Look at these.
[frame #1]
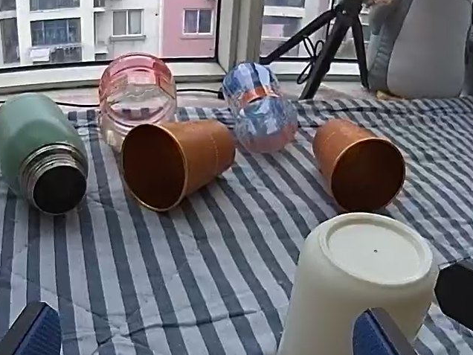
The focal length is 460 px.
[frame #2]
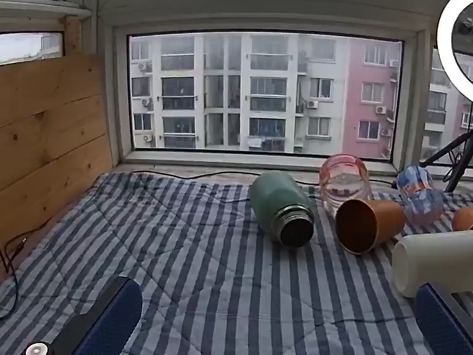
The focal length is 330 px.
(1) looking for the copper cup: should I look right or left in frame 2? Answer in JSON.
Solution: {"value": "right"}
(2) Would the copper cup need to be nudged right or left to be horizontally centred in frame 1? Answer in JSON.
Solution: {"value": "right"}
